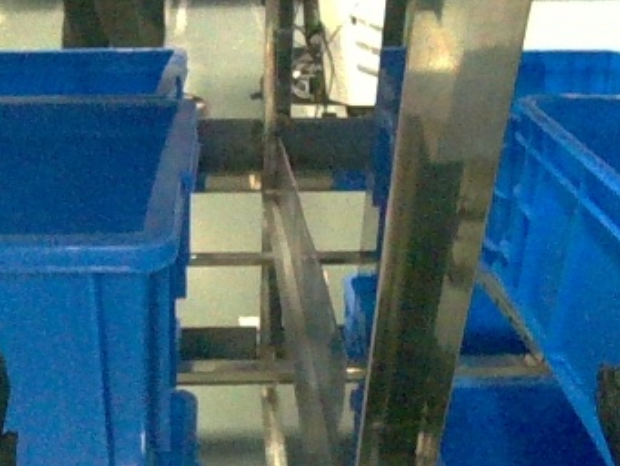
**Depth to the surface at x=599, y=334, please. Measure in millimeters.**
496 mm

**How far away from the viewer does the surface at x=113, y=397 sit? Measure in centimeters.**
41.0 cm

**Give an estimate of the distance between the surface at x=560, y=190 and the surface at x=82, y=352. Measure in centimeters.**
34.8 cm

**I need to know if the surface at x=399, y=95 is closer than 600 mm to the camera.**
yes

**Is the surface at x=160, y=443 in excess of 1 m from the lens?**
no

